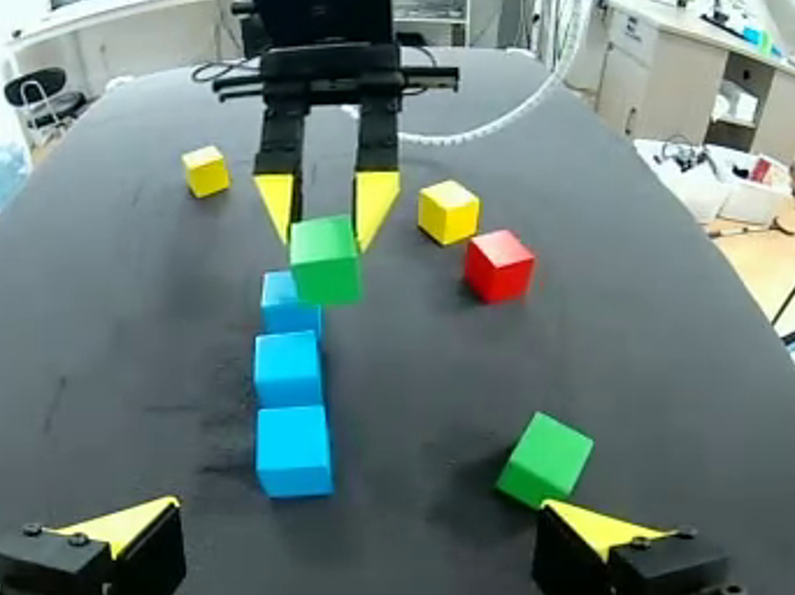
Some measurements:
**One person says the green cube at x=549, y=459 is left of the blue cube at x=291, y=433 in the camera view; another says right. Which word did the mistaken person use: right or left?**
left

**If the picture loses rows of pixels from its bottom, does the yellow cube at x=445, y=208 outlast the green cube at x=549, y=459?**
yes

**Consider two statements: the green cube at x=549, y=459 is to the right of the blue cube at x=291, y=433, and the green cube at x=549, y=459 is to the left of the blue cube at x=291, y=433. Which statement fails, the first claim or the second claim?**
the second claim

**A robot ignoring depth compares the image sizes of the green cube at x=549, y=459 and the yellow cube at x=445, y=208. Would it overestimate or underestimate the true size of the yellow cube at x=445, y=208 relative to the green cube at x=549, y=459?**
underestimate

**If a torch held at the camera lights two identical objects, which ends up lit more weakly, the yellow cube at x=445, y=208 or the blue cube at x=291, y=433?**
the yellow cube

**Viewing this photo on a small screen that starts at the top and scrolls down, which of the yellow cube at x=445, y=208 or the blue cube at x=291, y=433 comes into view first?**
the yellow cube

